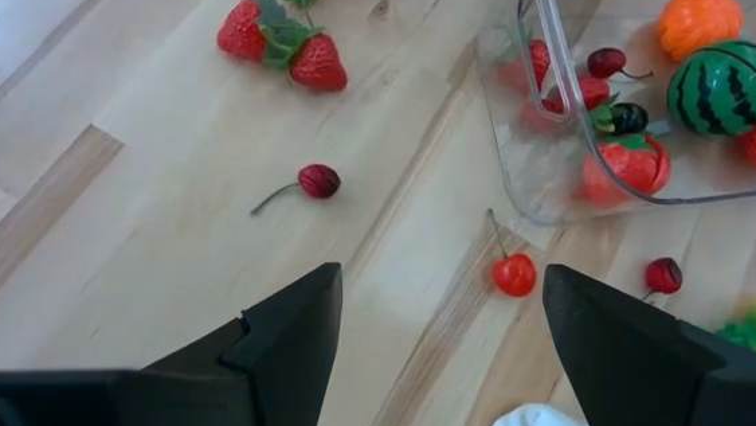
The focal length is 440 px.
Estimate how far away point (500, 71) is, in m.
0.30
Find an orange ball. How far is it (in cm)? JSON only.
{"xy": [701, 20], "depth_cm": 29.3}
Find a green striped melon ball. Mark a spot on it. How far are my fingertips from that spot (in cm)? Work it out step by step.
Where the fingertips would meet: at (445, 282), depth ≈ 11.0 cm
Green striped melon ball: at (725, 88), depth ≈ 26.6 cm
Ahead = object depth - fingertip depth = 26.6 - 11.0 = 15.6 cm
Right of the fingertips ≈ 18.8 cm
Down from the fingertips ≈ -9.2 cm
Distance = √(ahead² + right² + down²) = √(15.6² + 18.8² + (-9.2)²) = 26.1 cm
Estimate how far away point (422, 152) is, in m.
0.27
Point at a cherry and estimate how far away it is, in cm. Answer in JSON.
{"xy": [606, 61], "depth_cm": 29.5}
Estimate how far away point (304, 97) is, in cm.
26.7
